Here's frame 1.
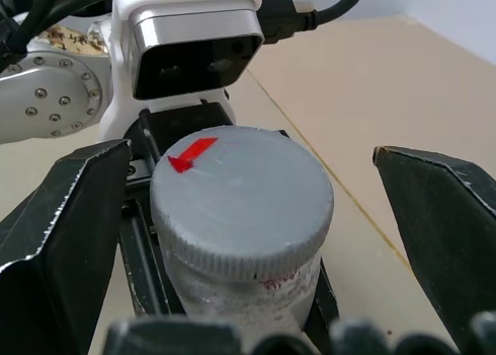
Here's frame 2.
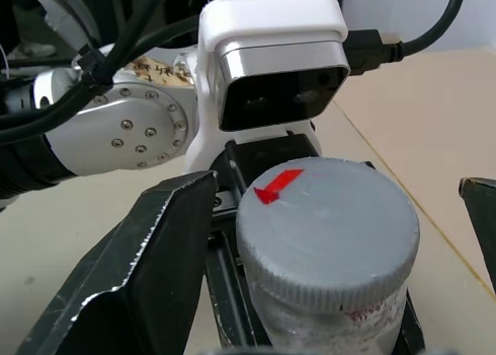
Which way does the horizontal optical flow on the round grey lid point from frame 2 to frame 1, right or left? left
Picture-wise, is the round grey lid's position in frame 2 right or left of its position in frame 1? right
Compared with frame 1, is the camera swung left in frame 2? yes
